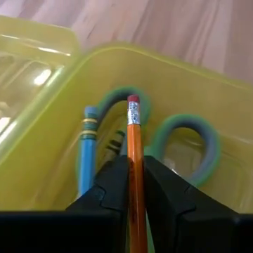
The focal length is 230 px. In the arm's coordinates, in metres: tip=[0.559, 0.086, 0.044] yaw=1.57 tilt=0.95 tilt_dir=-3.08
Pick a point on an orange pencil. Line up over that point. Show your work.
Orange pencil: pixel (134, 130)
Spot straight below the gripper: (139, 187)
Gap right in the image ≈ -0.001 m
Gap up in the image ≈ 0.016 m
Image right, in the arm's axes = (cos(yaw), sin(yaw)) = (cos(1.57), sin(1.57)) = (0.001, 1.000)
Image up, in the arm's axes = (-sin(yaw), cos(yaw)) = (-1.000, 0.001)
Move = gap right × image right + gap up × image up = -0.001 × (0.001, 1.000) + 0.016 × (-1.000, 0.001) = (-0.016, -0.001) m
New position = tip + move = (0.559, 0.086) + (-0.016, -0.001) = (0.543, 0.085) m
Distance to move = √((-0.016)² + (-0.001)²) = 0.016 m
Lined up already (within 0.02 m)? 0.016 < 0.02, so yes
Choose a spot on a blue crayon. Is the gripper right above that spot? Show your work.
Blue crayon: pixel (86, 143)
Spot straight below the gripper: (139, 187)
Gap right in the image ≈ -0.027 m
Gap up in the image ≈ 0.016 m
Image right, in the arm's axes = (cos(yaw), sin(yaw)) = (cos(1.57), sin(1.57)) = (0.001, 1.000)
Image up, in the arm's axes = (-sin(yaw), cos(yaw)) = (-1.000, 0.001)
Move = gap right × image right + gap up × image up = -0.027 × (0.001, 1.000) + 0.016 × (-1.000, 0.001) = (-0.016, -0.027) m
New position = tip + move = (0.559, 0.086) + (-0.016, -0.027) = (0.543, 0.059) m
Distance to move = √((-0.016)² + (-0.027)²) = 0.031 m
Lined up (within 0.02 m)? 0.031 ≥ 0.02, so no
